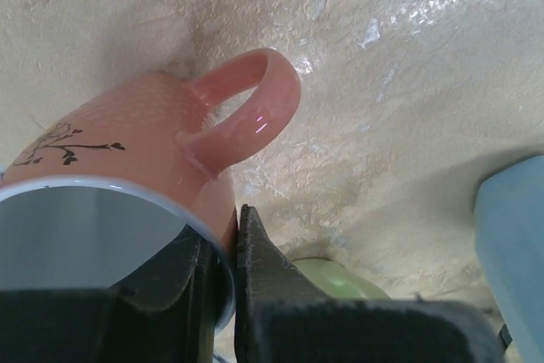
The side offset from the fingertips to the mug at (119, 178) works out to 2.4cm left.
